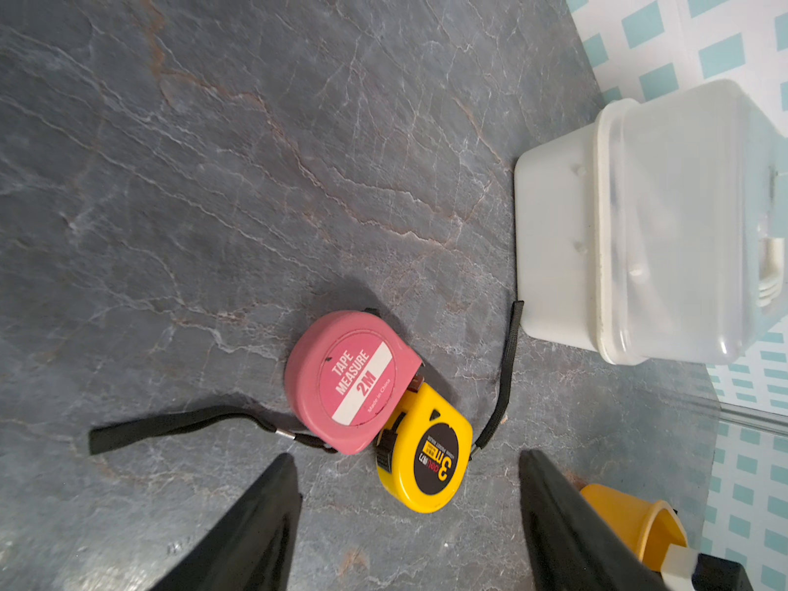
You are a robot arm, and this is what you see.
| gap fingertips the white case seen at (645, 220) | 18.8 cm |
| remaining end effector advance to the loose yellow tape measure seen at (425, 454) | 5.7 cm |
| forward gap from fingertips along the tool axis to the pink tape measure seen at (350, 382) | 5.8 cm |
